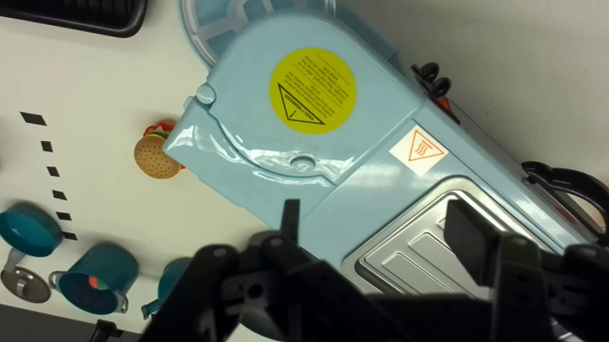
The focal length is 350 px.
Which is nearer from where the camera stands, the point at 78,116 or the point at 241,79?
the point at 241,79

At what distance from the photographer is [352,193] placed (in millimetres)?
306

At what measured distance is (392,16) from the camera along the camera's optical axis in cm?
41.6

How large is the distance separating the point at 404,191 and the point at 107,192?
54.4cm

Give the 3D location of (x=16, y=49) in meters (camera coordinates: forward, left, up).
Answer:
(0.507, 0.420, 0.179)

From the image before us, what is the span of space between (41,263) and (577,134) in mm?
1004

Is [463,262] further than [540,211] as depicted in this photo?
No

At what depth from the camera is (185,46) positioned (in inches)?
18.50

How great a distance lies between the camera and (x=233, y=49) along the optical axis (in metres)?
0.255

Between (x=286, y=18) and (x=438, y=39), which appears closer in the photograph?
(x=286, y=18)

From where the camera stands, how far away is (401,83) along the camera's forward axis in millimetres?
252

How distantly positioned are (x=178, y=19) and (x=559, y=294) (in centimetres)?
48.4

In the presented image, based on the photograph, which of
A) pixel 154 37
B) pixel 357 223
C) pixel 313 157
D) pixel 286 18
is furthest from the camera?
pixel 154 37

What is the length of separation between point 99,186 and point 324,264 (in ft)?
2.089

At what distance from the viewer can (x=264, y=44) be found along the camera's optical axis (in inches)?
9.86

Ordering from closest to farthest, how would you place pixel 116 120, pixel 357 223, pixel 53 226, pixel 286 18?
pixel 286 18 → pixel 357 223 → pixel 116 120 → pixel 53 226

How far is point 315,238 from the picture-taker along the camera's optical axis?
33.7 centimetres

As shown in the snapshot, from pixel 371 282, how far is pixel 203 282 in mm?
293

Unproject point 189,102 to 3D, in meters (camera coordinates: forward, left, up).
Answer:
(0.289, 0.097, 0.058)

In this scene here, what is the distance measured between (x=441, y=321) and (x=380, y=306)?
1.5 cm

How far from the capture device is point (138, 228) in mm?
658

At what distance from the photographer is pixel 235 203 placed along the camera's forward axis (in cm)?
32.7

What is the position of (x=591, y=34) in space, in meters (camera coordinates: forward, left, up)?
(0.397, -0.325, 0.157)
